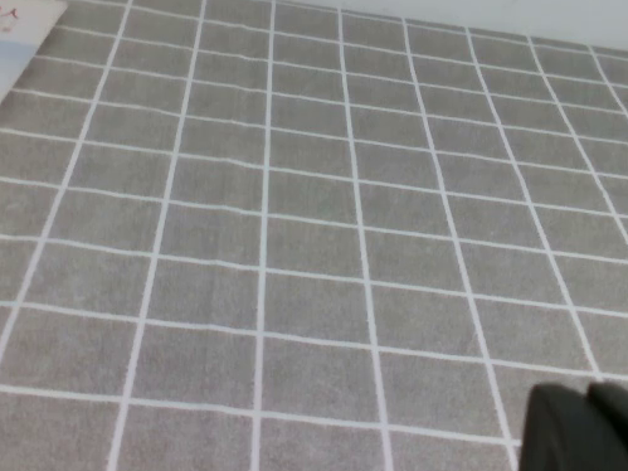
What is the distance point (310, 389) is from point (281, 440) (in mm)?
27

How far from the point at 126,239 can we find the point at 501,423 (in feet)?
0.58

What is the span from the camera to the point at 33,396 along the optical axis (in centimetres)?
27.2

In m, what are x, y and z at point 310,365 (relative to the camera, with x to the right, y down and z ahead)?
(-0.002, 0.053, 0.310)

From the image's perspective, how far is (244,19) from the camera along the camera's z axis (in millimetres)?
523

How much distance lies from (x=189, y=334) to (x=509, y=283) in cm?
16.0

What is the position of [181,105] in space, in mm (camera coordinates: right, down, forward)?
(-75, -74, 431)

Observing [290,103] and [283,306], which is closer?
[283,306]

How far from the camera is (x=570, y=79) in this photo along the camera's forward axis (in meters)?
0.55

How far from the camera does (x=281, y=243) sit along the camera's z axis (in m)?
0.36

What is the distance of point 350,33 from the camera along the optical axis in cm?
54.0

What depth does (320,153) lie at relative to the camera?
1.392 ft

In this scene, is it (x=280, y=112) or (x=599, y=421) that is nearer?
(x=599, y=421)

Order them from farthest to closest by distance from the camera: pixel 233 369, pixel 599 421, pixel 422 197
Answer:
pixel 422 197, pixel 233 369, pixel 599 421

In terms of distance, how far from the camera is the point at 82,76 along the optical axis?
1.415 ft

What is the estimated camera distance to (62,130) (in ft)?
1.28

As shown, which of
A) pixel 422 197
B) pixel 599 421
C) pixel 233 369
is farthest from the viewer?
pixel 422 197

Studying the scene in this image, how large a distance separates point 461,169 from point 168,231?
18.0 cm

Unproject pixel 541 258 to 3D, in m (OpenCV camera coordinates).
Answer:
(0.115, 0.012, 0.395)

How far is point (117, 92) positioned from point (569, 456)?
375 mm

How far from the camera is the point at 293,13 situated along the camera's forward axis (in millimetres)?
545

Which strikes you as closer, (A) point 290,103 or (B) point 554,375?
(B) point 554,375

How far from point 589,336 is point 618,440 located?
0.28 metres
